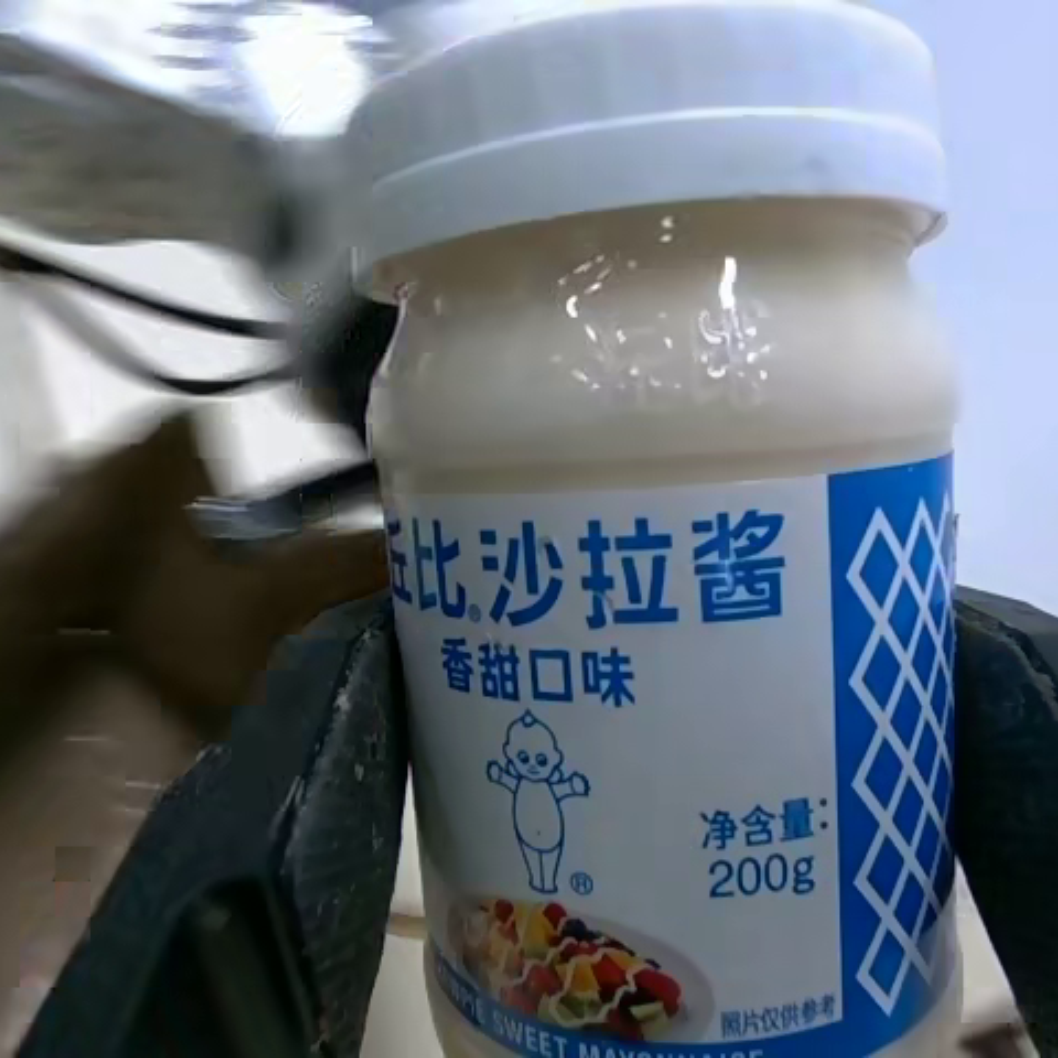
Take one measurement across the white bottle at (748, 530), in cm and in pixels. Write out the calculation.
Real size ≈ 4.8 cm
Edges: (392, 551), (953, 519)
Apparent size = sqrt((953 - 392)^2 + (551 - 519)^2) = 562 px
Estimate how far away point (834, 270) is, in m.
0.065
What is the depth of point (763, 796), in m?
0.066
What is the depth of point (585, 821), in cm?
6.9
